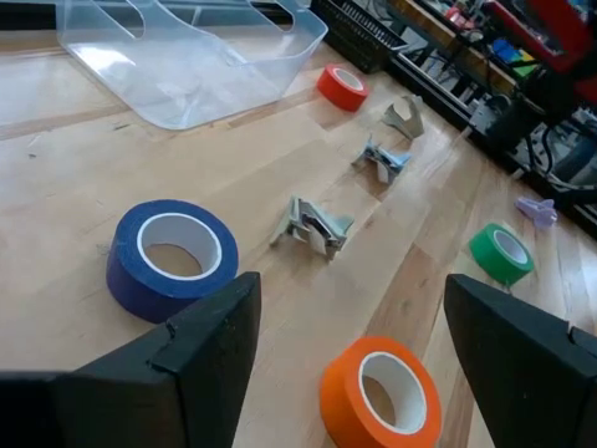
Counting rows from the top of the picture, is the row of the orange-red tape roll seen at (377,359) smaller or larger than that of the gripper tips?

Larger

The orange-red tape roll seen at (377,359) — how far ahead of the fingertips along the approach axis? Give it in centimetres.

9.2 cm

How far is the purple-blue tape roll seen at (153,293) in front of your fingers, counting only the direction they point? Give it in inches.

2.6 in

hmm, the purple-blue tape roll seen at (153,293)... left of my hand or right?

Left

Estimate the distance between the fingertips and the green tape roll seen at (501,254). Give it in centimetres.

32.9 cm

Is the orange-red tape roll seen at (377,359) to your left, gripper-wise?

No

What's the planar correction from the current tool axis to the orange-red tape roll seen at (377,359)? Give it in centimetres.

Right 2.3 cm, down 9.2 cm

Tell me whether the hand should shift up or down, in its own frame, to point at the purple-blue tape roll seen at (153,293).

Down

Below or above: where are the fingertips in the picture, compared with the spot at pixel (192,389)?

Above

